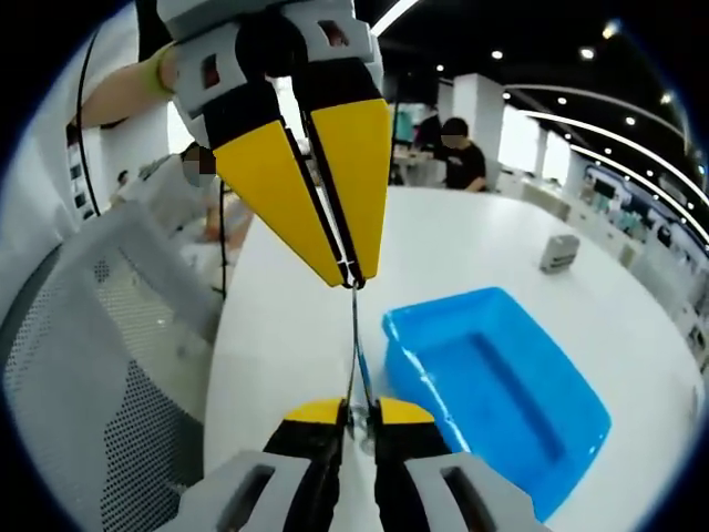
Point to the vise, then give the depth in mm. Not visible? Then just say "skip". skip
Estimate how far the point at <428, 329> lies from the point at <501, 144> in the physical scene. Approximately 4319 mm
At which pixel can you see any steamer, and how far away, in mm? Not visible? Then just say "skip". skip
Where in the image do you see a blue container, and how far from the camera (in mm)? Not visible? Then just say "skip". <499, 388>, 158 mm
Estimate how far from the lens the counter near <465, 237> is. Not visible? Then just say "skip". Approximately 416 mm
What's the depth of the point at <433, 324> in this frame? Approximately 180 mm
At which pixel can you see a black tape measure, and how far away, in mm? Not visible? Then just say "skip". skip
